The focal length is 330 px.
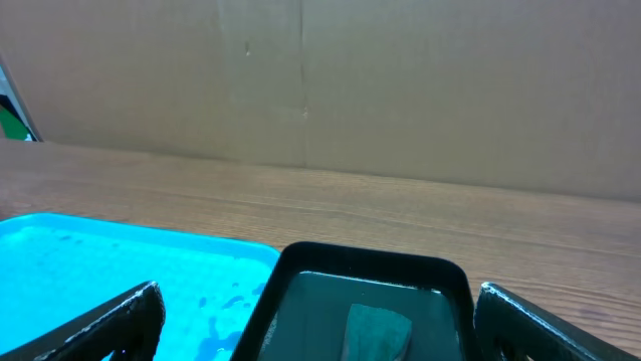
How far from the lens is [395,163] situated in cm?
61.5

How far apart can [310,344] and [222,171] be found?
0.44 m

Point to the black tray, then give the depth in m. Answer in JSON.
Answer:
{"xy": [371, 263], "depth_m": 0.351}

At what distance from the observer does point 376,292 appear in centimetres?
34.3

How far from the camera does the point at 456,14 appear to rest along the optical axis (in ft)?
1.59

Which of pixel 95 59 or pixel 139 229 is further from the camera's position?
pixel 95 59

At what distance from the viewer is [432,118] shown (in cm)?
56.1

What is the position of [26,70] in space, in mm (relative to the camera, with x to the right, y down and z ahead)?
(-668, -249, 728)

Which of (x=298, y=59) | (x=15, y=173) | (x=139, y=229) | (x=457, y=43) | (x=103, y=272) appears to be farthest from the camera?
(x=15, y=173)

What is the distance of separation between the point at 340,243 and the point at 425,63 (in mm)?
321

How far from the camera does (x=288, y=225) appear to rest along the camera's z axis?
0.47 metres

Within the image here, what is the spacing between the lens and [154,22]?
599mm

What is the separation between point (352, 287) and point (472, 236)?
7.80 inches

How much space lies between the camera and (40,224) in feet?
1.48

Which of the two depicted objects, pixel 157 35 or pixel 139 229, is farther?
pixel 157 35

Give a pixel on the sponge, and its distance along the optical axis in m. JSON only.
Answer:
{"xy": [376, 330], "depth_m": 0.266}

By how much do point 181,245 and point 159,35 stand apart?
42.5 cm

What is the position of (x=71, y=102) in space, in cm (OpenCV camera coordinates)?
(-57.3, -18.1, 73.8)

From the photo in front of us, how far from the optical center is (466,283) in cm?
31.0
